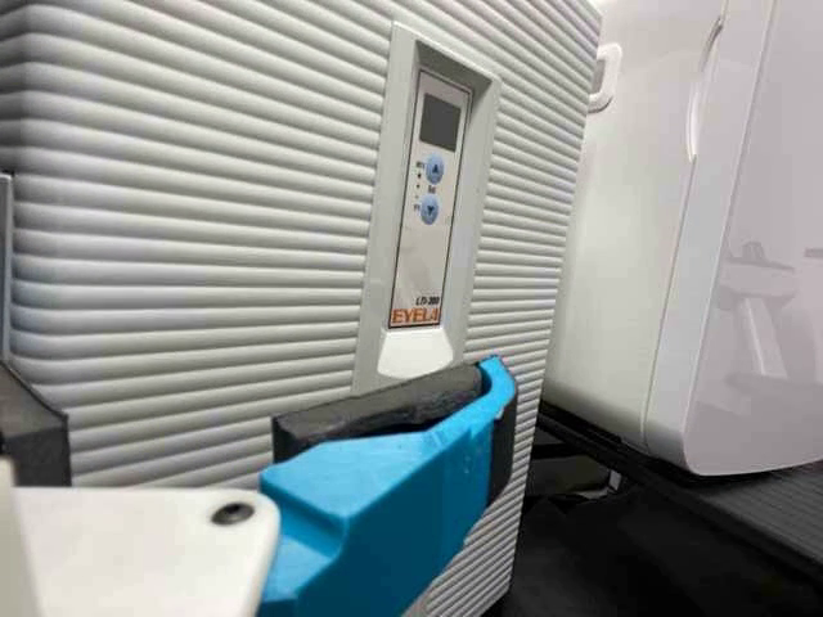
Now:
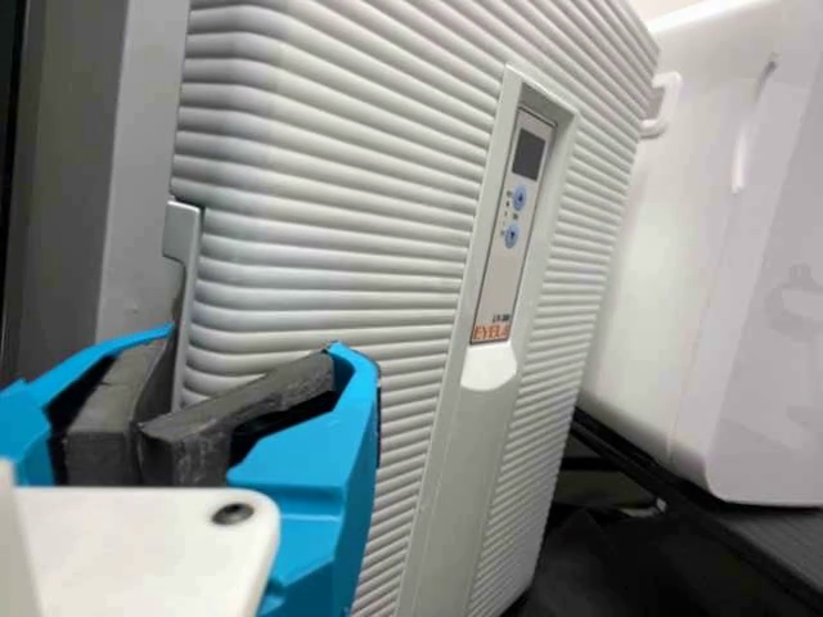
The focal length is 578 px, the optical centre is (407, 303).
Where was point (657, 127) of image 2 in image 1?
[601, 101]
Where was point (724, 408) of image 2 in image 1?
[697, 384]
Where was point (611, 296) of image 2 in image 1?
[569, 277]
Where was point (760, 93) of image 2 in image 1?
[710, 60]
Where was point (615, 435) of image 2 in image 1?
[580, 421]
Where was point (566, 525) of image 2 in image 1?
[533, 517]
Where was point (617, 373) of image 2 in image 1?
[580, 357]
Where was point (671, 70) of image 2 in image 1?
[611, 41]
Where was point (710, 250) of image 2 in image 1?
[669, 224]
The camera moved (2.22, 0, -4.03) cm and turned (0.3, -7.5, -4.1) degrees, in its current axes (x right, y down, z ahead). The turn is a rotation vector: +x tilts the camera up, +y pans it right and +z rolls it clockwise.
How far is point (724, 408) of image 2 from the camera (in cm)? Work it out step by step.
Same point in image 1: (697, 384)
Lens distortion: small
Corrected for the turn = (697, 384) rotated by (-0.3, 7.5, 4.1) degrees = (792, 419)
Disparity in x = 792 − 724 = 68 px
Pixels from centre = 792 − 407 = 385 px
Depth = (focal length × move right − pixels from centre × move ahead) ÷ disparity = (578 × 2.22 − 385 × (-4.03)) ÷ 68 = (1283.16 − (-1551.55)) ÷ 68 = 2834.71 ÷ 68 = 41.7 cm
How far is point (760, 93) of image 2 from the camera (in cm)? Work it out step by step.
Same point in image 1: (710, 60)
Lens distortion: small
Corrected for the turn = (710, 60) rotated by (-0.3, 7.5, 4.1) degrees = (832, 70)
Disparity in x = 832 − 760 = 72 px
Pixels from centre = 832 − 407 = 425 px
Depth = (focal length × move right − pixels from centre × move ahead) ÷ disparity = (578 × 2.22 − 425 × (-4.03)) ÷ 72 = (1283.16 − (-1712.75)) ÷ 72 = 2995.91 ÷ 72 = 41.6 cm
